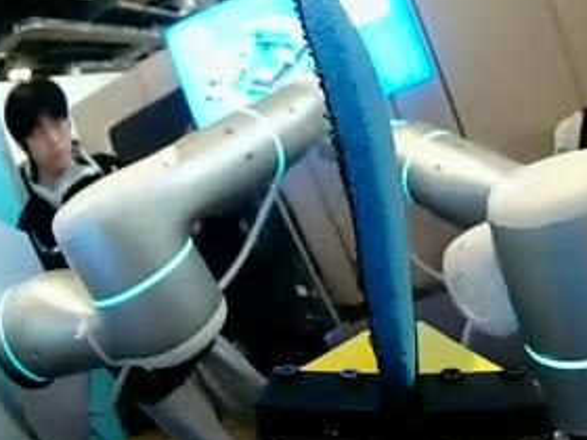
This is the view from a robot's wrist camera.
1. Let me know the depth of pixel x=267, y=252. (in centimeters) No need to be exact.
Its depth is about 234 cm.
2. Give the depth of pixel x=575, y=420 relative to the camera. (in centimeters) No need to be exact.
About 23 cm.
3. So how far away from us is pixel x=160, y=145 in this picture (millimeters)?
Estimated at 2503 mm.
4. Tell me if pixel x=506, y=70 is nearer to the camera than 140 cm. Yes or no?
no
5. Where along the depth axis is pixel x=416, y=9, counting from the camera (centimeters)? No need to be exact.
It's about 182 cm away.
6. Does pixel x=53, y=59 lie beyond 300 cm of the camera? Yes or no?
yes
